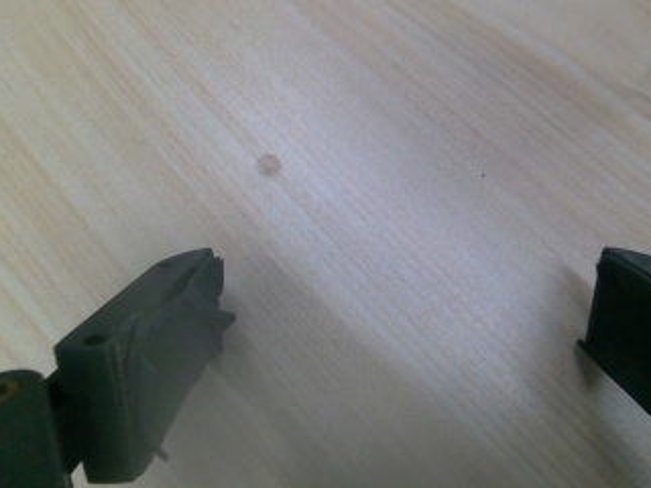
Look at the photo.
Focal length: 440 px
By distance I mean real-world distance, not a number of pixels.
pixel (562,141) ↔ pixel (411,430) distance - 8.0 cm
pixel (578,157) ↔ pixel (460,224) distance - 3.6 cm
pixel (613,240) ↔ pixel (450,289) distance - 4.1 cm
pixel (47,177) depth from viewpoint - 12.1 cm
